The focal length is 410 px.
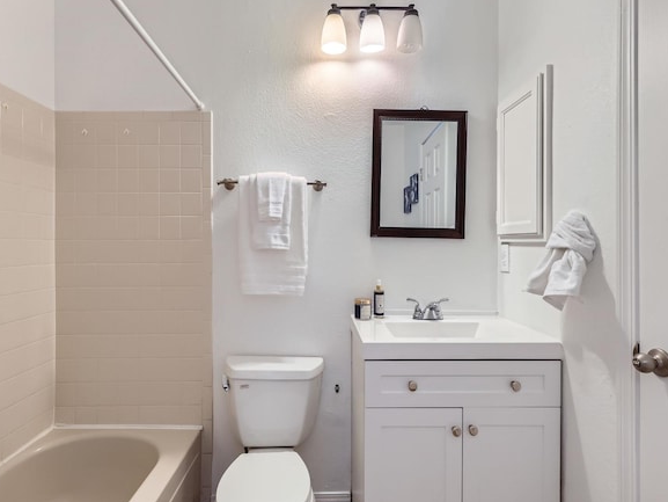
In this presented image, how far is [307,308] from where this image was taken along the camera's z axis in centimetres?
195

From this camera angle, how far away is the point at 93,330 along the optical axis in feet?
6.22

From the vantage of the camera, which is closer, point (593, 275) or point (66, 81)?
point (593, 275)

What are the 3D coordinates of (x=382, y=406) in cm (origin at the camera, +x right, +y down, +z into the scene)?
(17, 54, 143)

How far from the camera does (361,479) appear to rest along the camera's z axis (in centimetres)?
154

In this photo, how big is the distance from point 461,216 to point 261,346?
1.14 meters

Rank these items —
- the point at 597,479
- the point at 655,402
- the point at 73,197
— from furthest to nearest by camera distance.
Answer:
the point at 73,197 > the point at 597,479 > the point at 655,402

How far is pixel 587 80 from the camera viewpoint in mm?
1307

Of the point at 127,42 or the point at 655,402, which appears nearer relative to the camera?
the point at 655,402

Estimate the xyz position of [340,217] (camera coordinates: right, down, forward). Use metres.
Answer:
(0.03, -0.16, 1.96)

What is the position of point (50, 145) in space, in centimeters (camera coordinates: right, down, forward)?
(-131, -49, 184)

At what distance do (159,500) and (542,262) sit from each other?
1.52 metres

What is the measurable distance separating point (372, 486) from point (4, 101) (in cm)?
200

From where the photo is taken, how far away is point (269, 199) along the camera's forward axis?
1811mm

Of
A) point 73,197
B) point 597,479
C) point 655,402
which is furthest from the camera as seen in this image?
point 73,197

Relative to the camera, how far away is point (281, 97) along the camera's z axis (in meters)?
1.93

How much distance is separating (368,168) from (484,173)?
0.57 metres

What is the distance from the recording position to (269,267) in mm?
1866

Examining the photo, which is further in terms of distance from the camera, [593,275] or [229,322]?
[229,322]

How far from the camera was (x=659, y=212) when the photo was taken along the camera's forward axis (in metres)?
1.04

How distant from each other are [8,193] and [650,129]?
7.11 ft

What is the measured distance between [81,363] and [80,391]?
0.43 ft

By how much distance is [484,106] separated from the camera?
1.98m
